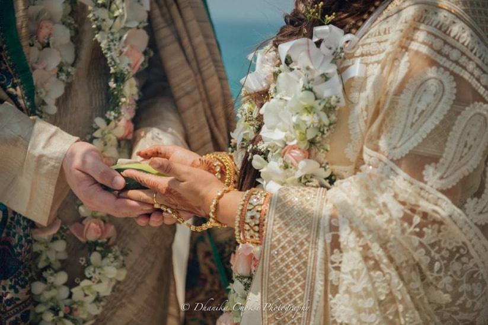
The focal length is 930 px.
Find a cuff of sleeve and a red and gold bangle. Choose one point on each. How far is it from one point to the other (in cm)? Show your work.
Cuff of sleeve: at (44, 172), depth ≈ 130.9 cm
Red and gold bangle: at (242, 216), depth ≈ 107.4 cm
Gap in the image plane ≈ 28.4 cm
Depth gap = 130.9 - 107.4 = 23.5 cm
Total distance = √(gap in the image plane² + depth gap²) = √(28.4² + 23.5²) = 36.9 cm
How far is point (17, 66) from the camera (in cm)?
131.0
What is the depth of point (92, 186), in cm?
128.3
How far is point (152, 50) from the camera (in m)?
1.515
